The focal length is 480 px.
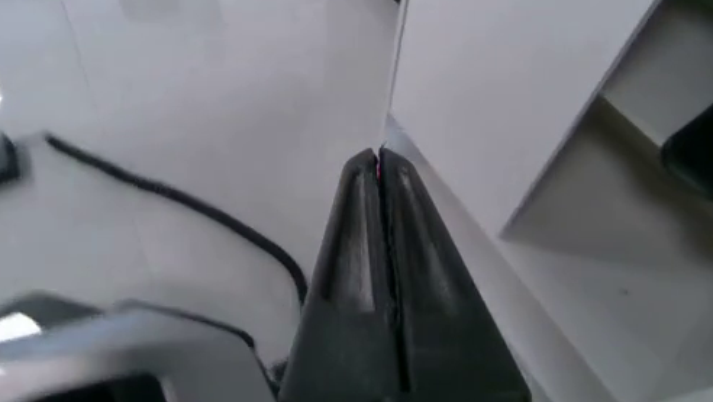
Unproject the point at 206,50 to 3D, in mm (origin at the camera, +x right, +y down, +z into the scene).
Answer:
(-298, -299, 923)

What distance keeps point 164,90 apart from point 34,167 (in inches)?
9.83

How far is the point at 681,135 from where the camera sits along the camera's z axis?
0.39 m

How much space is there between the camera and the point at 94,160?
2.508 feet

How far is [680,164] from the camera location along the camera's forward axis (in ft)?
1.23

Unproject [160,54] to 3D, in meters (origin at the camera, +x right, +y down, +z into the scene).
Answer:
(-0.384, -0.287, 0.907)

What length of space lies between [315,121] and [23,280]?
50.1 cm

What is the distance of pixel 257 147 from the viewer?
792 millimetres

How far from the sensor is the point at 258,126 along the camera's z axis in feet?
2.68

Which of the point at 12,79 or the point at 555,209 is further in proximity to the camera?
the point at 12,79

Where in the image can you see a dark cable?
(173, 198)

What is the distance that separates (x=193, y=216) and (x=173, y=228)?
0.03 meters

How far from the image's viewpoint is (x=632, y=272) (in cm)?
56.2

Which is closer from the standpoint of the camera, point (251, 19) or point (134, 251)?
point (134, 251)

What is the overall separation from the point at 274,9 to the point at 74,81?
424 mm

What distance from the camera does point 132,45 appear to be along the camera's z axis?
0.92 metres

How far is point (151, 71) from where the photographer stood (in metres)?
0.88

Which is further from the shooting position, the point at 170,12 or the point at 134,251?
the point at 170,12
